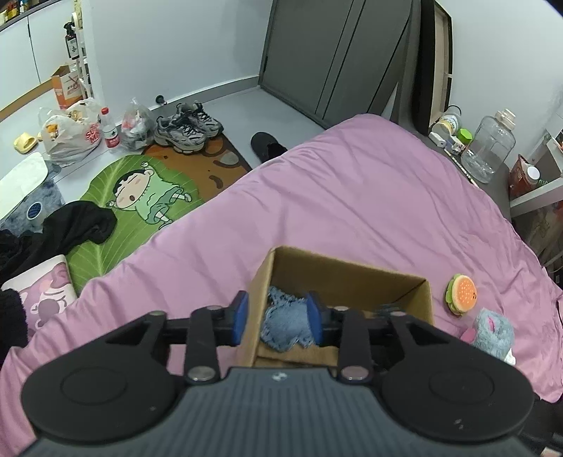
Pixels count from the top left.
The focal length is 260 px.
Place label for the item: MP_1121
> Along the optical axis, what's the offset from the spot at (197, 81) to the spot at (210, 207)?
Approx. -30.9 inches.
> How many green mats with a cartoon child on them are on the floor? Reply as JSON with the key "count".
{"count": 1}
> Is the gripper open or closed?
It is open.
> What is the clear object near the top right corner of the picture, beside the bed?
It is a clear jar or bottle with a lid.
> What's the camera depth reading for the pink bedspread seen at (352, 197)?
Approx. 15.1 inches.
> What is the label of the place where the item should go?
The item should go to the place labelled MP_1121.
